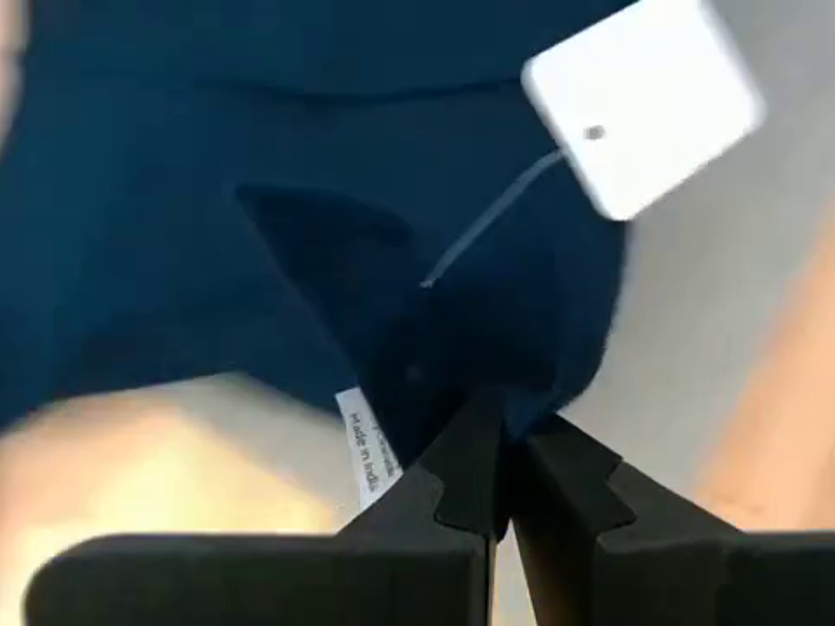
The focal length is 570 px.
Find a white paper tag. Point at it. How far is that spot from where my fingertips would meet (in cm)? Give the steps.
Where the fingertips would meet: pixel (500, 417), depth ~ 11.0 cm
White paper tag: pixel (642, 106), depth ~ 26.5 cm
Ahead = object depth - fingertip depth = 26.5 - 11.0 = 15.5 cm
Right of the fingertips ~ 8.2 cm
Down from the fingertips ~ -12.0 cm
Total distance = sqrt(ahead**2 + right**2 + down**2) = sqrt(15.5**2 + 8.2**2 + (-12.0)**2) = 21.2 cm
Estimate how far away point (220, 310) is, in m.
0.276
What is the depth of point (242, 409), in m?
0.279
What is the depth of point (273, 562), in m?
0.034
